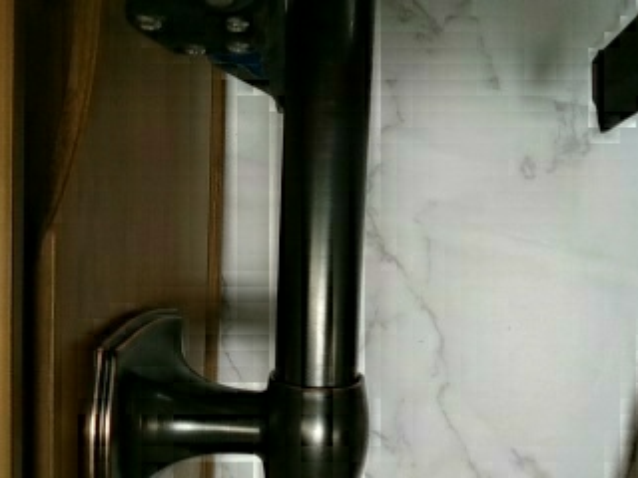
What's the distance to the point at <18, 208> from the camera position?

about 11.4 cm

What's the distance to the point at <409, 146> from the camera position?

about 22.3 cm

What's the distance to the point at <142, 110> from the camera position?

about 16.4 cm

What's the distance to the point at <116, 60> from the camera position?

about 14.8 cm

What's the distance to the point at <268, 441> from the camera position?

about 15.3 cm

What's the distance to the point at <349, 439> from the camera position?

about 15.3 cm

